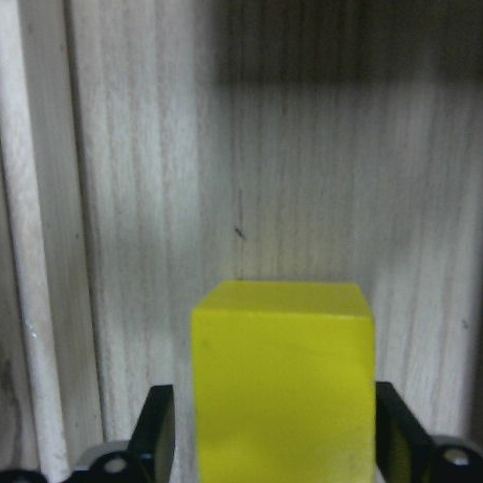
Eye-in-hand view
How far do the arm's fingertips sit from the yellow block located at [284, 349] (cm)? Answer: 3.4
